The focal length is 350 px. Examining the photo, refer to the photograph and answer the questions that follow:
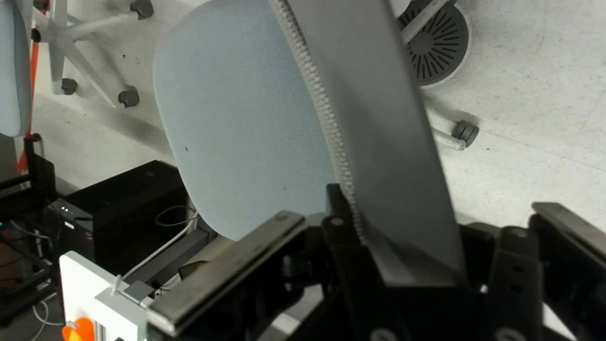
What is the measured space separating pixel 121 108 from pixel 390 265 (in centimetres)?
170.1

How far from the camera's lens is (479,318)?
0.243ft

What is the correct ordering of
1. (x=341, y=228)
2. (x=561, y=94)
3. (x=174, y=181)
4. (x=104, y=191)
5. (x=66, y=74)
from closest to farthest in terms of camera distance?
1. (x=341, y=228)
2. (x=561, y=94)
3. (x=104, y=191)
4. (x=174, y=181)
5. (x=66, y=74)

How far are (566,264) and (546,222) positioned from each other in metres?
0.018

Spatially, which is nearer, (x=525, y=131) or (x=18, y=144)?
(x=525, y=131)

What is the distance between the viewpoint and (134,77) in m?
1.475

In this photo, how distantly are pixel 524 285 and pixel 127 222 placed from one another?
1.347m

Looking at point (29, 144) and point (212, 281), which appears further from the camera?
point (29, 144)

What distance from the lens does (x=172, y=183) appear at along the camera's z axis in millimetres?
1423

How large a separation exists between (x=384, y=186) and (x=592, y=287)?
61 millimetres

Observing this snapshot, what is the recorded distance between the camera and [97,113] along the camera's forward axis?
5.438 ft

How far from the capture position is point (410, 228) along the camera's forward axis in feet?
0.398

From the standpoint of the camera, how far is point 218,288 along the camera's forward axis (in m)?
0.092

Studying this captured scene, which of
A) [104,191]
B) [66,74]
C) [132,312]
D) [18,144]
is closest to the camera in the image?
[132,312]

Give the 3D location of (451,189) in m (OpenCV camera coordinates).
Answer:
(0.454, 0.059, 1.057)

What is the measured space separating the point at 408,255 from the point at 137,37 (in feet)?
5.124

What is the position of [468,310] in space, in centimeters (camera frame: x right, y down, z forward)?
(3.7, 3.1, 7.8)

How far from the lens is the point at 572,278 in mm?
97

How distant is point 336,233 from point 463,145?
3.133 ft

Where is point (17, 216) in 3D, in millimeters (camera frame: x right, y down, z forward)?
(-1474, 237, 1797)

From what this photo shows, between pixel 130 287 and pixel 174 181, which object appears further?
pixel 174 181

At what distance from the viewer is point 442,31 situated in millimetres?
918

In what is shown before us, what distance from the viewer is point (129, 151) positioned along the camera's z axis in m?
1.640
